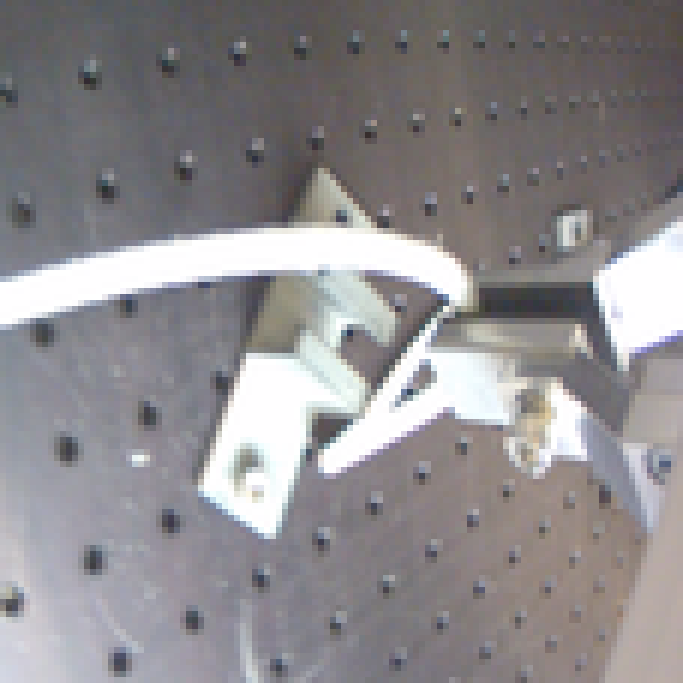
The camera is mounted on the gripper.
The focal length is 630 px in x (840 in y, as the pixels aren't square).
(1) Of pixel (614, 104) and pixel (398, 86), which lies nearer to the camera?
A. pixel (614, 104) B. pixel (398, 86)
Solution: B
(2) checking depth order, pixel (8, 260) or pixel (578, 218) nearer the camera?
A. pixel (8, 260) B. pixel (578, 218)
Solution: A
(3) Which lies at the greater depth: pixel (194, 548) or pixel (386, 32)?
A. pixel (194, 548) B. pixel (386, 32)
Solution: B
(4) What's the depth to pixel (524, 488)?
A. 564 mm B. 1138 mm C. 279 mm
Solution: C
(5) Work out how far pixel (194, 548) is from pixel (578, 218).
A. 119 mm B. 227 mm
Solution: B
